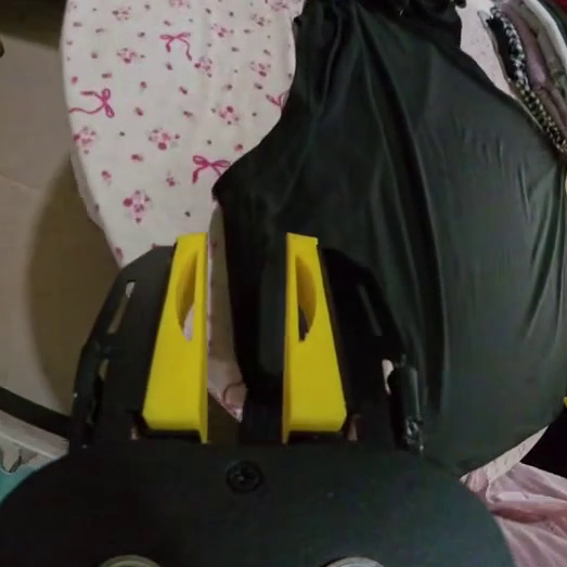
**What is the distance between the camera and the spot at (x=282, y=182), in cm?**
about 23.9 centimetres

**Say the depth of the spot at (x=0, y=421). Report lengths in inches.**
about 22.7 inches

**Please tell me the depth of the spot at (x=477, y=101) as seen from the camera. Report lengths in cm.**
about 41.7 centimetres

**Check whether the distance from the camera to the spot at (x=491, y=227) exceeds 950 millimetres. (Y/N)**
N

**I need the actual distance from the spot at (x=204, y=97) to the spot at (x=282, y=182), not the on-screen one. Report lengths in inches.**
about 3.9 inches

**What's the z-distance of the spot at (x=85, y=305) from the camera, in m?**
about 0.936 metres

